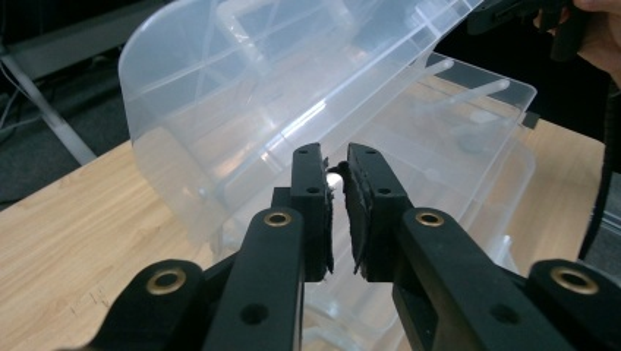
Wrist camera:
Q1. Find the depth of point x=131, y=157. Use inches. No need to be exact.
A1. approximately 19 inches

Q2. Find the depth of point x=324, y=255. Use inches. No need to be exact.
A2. approximately 3 inches

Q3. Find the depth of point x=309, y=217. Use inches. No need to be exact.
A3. approximately 3 inches

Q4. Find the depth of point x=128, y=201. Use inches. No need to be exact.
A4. approximately 17 inches

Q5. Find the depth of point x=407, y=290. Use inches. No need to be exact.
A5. approximately 3 inches

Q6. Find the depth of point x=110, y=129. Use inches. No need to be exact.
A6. approximately 60 inches

